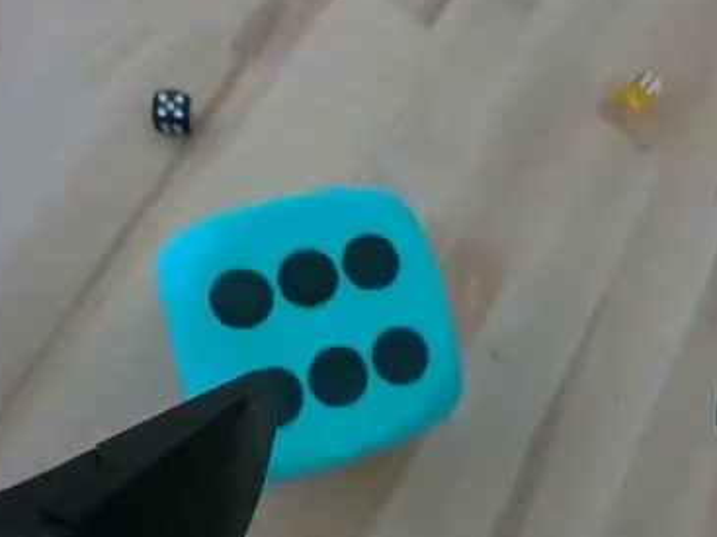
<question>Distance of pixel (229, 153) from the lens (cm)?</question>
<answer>27 cm</answer>
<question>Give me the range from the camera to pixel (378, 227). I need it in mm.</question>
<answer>191 mm</answer>
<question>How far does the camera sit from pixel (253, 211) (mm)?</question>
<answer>191 mm</answer>
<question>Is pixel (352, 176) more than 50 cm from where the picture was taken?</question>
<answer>Nope</answer>
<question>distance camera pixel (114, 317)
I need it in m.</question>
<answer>0.25 m</answer>
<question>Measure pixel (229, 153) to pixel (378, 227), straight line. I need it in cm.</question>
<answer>10 cm</answer>
